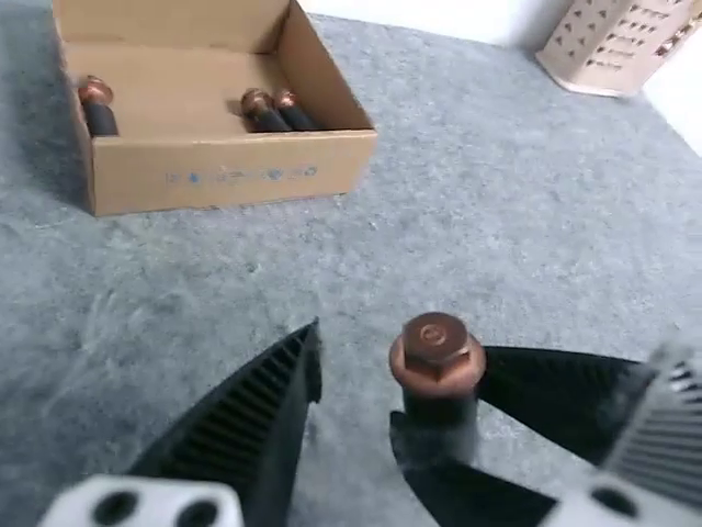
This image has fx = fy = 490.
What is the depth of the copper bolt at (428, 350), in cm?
9.9
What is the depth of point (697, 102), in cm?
75.0
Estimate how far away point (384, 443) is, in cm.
22.7
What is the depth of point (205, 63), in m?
0.344
